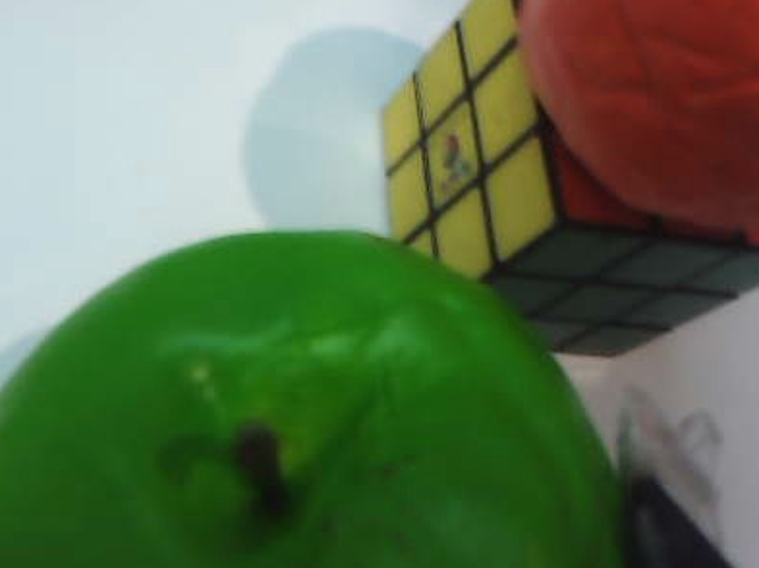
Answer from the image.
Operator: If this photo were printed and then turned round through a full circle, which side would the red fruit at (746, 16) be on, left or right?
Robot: right
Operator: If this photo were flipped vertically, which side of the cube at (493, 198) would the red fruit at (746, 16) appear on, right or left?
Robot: right
